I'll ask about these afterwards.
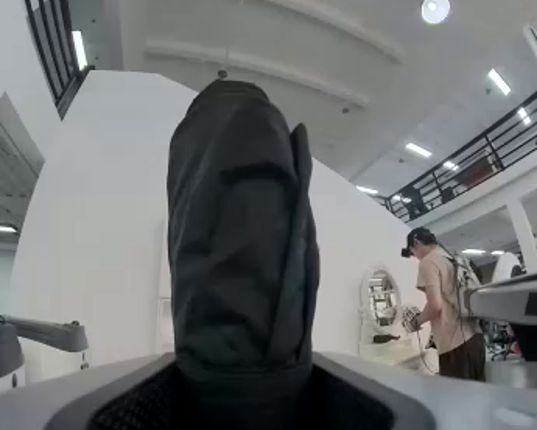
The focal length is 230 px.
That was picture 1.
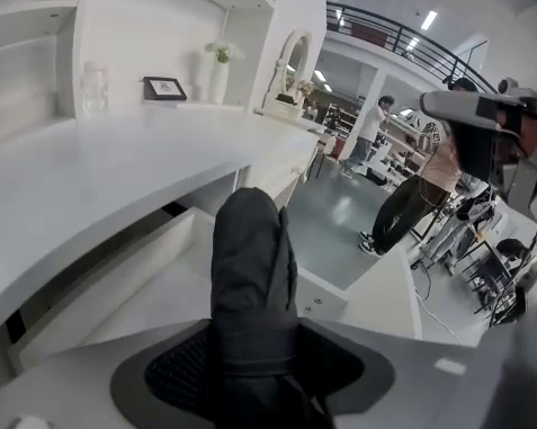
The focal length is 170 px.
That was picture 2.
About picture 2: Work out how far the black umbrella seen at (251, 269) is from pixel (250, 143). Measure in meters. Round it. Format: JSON {"answer_m": 0.2}
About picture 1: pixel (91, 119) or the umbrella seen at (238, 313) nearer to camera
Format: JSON {"answer": "umbrella seen at (238, 313)"}
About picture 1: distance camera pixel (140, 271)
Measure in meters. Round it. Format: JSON {"answer_m": 1.4}
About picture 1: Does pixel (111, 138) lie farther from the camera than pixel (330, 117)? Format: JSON {"answer": false}
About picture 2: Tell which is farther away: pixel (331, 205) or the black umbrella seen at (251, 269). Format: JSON {"answer": "pixel (331, 205)"}
